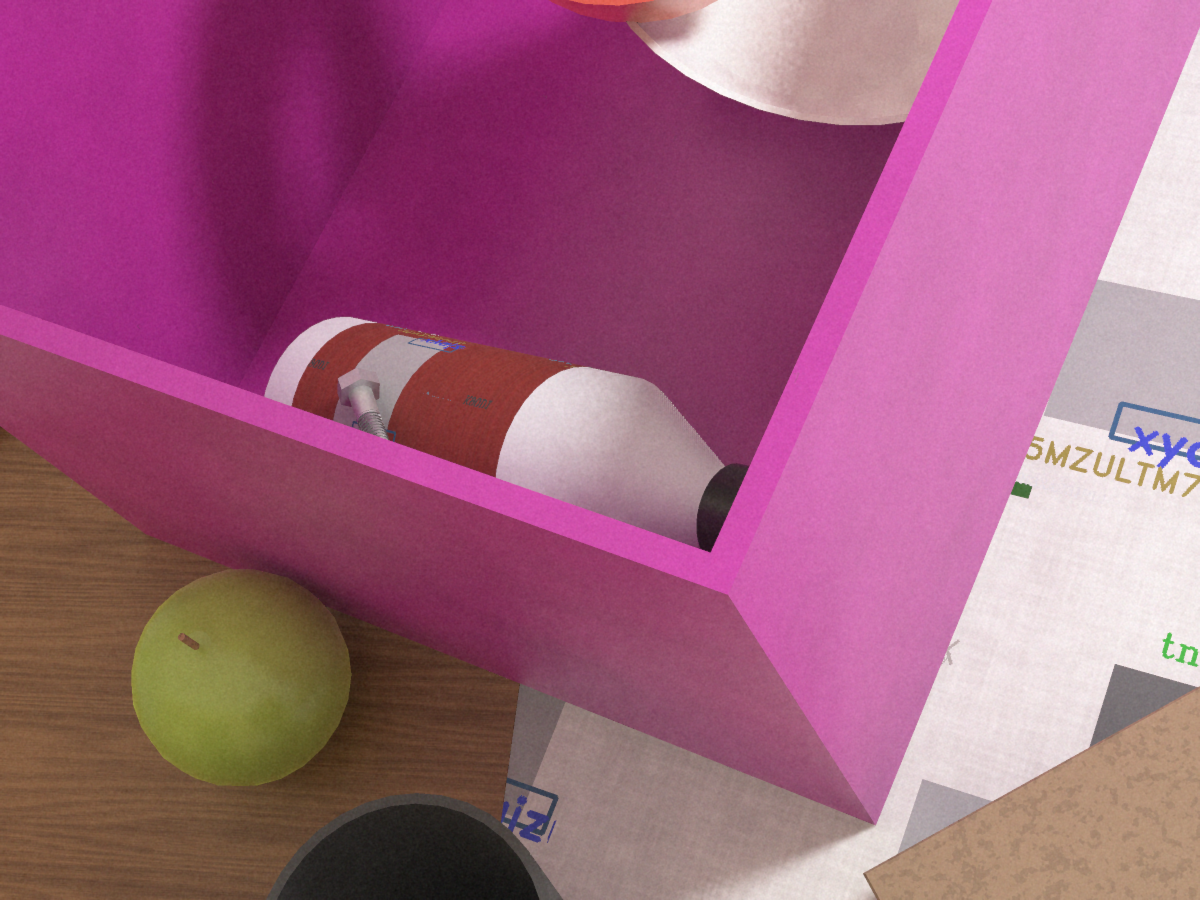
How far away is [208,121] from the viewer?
0.663 metres

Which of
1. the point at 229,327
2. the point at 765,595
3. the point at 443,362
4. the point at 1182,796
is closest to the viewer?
the point at 765,595

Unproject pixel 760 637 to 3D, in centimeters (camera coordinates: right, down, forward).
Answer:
(3.7, 4.3, 43.0)

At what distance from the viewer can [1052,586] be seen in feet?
1.999

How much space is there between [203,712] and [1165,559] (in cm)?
31.4

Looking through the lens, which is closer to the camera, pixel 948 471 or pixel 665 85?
pixel 948 471

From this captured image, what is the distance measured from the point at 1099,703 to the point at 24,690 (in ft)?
1.275

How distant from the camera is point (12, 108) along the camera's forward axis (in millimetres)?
579

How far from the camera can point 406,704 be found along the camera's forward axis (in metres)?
0.655

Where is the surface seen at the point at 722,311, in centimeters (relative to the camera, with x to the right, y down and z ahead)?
(4.4, -5.0, 68.0)

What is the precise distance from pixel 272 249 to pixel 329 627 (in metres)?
0.167

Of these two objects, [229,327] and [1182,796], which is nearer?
[1182,796]

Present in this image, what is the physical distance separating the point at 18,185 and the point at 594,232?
217mm

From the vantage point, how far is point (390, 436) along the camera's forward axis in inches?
23.47

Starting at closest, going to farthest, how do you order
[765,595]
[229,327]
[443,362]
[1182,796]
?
[765,595] → [1182,796] → [443,362] → [229,327]

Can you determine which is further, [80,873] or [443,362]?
[80,873]

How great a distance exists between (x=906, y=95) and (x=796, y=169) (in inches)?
4.45

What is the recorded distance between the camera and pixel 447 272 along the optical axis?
0.721 m

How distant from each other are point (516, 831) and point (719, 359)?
7.13 inches

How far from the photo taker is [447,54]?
0.764 m

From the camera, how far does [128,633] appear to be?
2.291ft

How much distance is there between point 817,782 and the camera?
1.861 feet

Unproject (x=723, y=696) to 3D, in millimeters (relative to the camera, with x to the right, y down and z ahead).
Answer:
(33, 67, 507)
